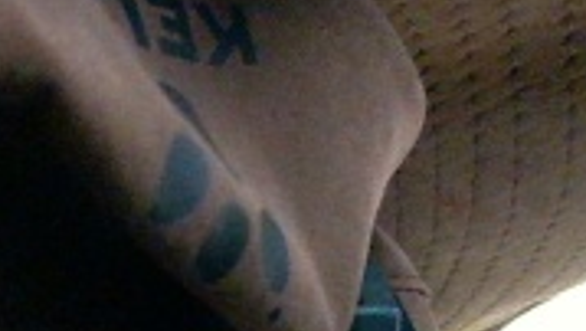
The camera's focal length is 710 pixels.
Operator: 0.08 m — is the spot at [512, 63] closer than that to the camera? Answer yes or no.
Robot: no
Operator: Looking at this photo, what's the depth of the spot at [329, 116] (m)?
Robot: 0.087 m
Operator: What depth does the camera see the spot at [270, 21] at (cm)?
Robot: 8.4 cm
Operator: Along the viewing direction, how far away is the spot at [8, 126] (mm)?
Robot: 60 mm
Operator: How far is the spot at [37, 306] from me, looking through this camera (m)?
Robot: 0.072 m
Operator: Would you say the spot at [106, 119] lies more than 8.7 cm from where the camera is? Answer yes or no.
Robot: no
